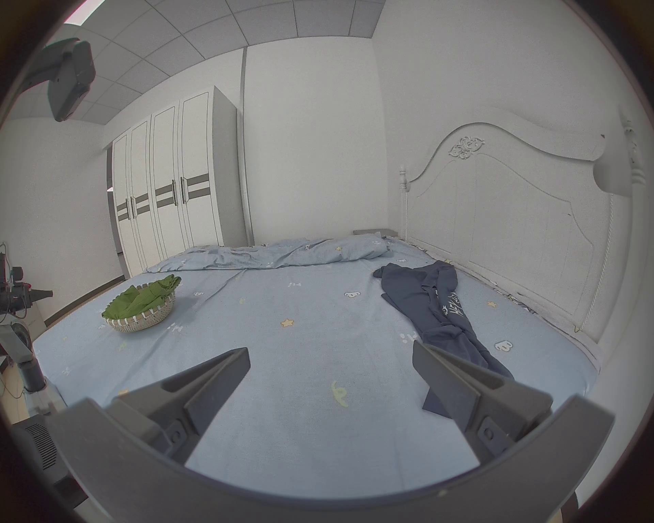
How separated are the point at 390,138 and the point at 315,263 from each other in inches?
59.50

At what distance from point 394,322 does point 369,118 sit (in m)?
2.071

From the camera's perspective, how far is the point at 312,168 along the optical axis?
1717 mm

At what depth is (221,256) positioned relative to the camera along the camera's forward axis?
0.970 meters

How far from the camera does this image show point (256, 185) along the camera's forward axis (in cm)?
174.9

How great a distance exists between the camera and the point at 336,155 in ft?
5.517

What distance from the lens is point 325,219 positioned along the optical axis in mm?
1874

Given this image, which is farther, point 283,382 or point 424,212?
point 424,212

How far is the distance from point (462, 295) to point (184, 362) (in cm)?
79.2

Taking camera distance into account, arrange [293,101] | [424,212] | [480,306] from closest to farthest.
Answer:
[480,306] < [424,212] < [293,101]

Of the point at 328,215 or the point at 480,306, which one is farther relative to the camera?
the point at 328,215

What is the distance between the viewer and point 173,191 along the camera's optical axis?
1248 mm

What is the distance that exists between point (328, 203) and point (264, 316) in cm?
157.6

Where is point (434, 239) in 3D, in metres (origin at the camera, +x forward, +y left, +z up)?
(0.939, -0.635, 0.134)

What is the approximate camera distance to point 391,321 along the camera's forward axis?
42.2cm

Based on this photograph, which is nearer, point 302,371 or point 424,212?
point 302,371

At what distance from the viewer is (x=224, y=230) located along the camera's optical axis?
1.439 m

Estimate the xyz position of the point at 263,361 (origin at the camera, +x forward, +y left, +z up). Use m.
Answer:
(0.320, 0.129, -0.201)

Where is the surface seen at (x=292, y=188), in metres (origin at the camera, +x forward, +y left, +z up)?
(1.777, 0.360, 0.778)

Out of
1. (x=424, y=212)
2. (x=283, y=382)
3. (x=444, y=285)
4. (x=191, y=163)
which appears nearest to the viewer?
(x=283, y=382)

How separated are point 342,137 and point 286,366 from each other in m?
2.021

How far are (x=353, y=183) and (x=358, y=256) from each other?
1.184m

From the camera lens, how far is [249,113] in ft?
4.887
